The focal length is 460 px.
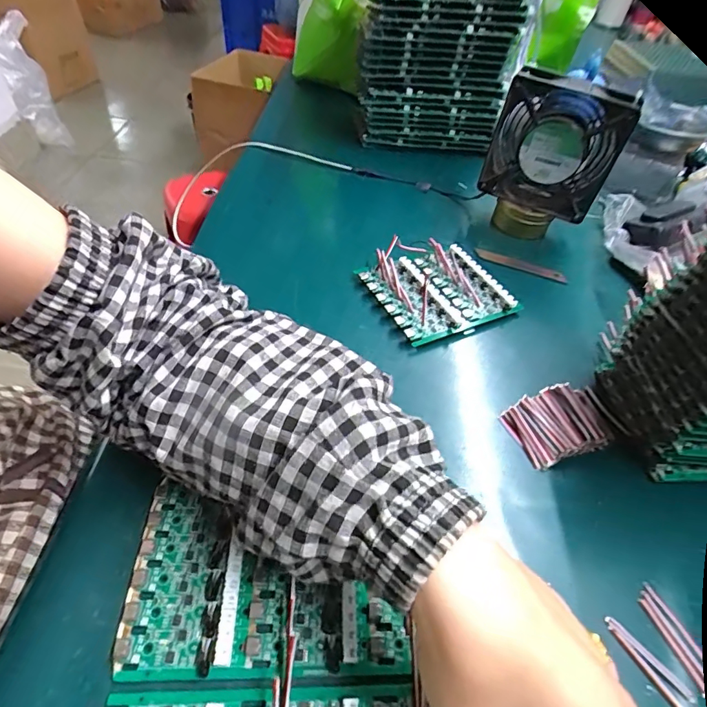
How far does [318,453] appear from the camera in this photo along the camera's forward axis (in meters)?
0.185

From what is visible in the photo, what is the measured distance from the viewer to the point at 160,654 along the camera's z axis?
228 millimetres

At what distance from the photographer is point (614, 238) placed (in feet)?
1.546

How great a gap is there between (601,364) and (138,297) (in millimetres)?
351

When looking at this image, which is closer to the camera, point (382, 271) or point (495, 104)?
point (382, 271)

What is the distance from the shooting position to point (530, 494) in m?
0.308

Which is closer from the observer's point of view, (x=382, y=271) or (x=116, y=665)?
(x=116, y=665)

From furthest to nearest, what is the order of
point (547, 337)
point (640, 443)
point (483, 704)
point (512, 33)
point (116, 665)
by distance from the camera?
point (512, 33) > point (547, 337) > point (640, 443) > point (116, 665) > point (483, 704)

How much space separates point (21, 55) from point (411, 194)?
1.897 m

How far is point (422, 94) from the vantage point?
21.76 inches

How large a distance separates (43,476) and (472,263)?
1.273 feet

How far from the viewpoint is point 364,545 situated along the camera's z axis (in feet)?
0.588

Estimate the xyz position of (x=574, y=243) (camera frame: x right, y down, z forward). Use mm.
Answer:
(250, -123, 518)

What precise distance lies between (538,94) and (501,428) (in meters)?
0.312

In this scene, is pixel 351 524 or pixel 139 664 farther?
pixel 139 664

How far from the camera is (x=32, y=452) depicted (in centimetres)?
31.2

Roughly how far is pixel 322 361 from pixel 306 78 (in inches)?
25.20

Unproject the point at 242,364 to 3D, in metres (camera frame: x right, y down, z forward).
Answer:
(-0.054, 0.006, 0.224)

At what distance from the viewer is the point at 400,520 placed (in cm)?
17.4

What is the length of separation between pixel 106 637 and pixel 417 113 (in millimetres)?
592

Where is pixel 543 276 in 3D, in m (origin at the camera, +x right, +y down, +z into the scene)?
(0.194, -0.078, 0.469)

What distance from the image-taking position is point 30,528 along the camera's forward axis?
10.66 inches

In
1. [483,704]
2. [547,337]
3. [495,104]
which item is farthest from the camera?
[495,104]
